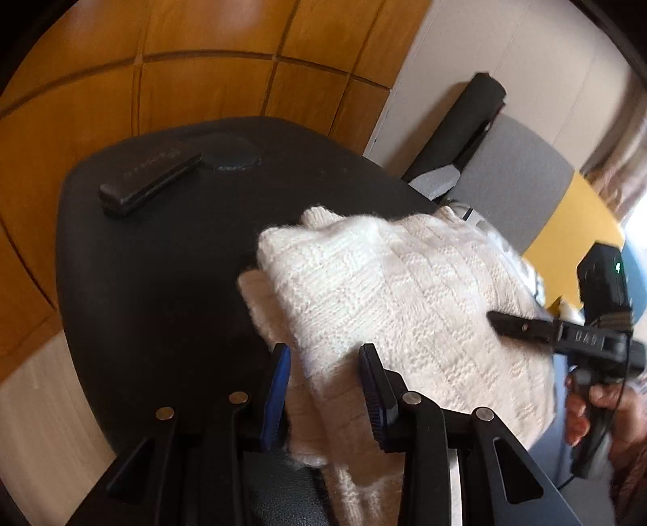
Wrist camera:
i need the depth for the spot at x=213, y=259 20.1cm
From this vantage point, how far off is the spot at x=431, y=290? 15.0cm
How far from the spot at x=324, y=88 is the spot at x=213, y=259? 84.6cm
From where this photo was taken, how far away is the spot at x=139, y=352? 13.2cm
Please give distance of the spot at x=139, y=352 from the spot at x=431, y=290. 20.0cm
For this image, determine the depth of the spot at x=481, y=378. 12.0cm
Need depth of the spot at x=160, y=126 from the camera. 39.7cm
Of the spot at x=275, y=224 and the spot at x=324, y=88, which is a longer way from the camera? the spot at x=324, y=88
